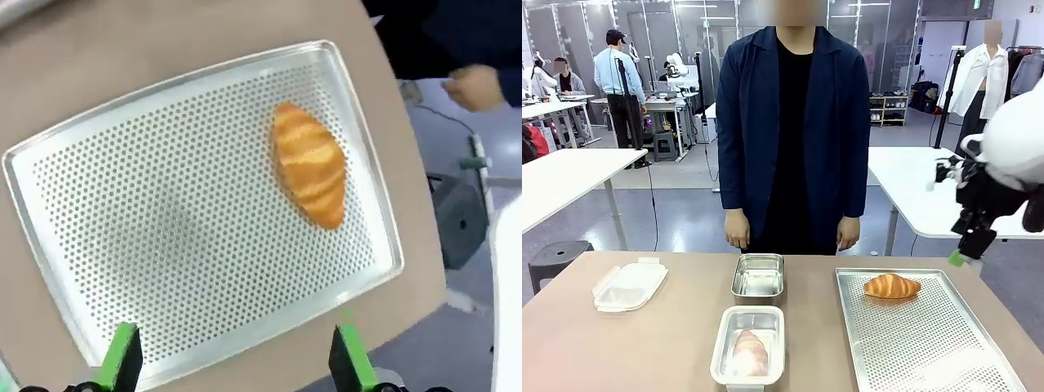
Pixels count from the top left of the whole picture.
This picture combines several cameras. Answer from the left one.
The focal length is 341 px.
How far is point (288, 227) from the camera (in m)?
0.383
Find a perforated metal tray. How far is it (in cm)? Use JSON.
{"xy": [170, 226], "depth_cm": 35.6}
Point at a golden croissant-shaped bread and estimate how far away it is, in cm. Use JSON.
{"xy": [310, 176], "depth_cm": 33.7}
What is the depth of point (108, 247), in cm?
34.5
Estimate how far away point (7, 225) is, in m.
0.318
